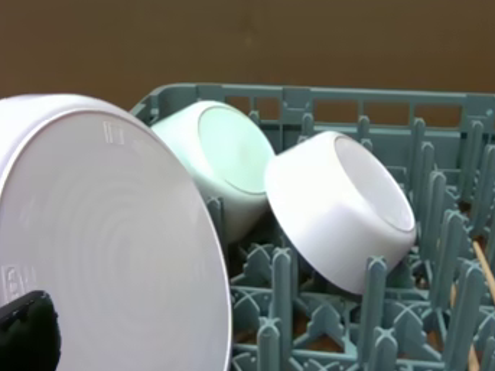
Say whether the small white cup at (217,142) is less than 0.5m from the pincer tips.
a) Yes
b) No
a)
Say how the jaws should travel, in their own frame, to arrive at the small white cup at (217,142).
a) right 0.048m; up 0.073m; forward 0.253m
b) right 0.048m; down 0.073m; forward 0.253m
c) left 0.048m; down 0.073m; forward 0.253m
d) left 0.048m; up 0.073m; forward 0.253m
c)
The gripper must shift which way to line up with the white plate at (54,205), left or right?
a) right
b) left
b)
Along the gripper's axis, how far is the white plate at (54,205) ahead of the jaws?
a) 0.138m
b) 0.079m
b)
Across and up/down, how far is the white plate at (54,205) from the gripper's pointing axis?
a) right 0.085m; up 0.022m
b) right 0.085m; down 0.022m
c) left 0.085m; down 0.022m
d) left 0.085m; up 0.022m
c)
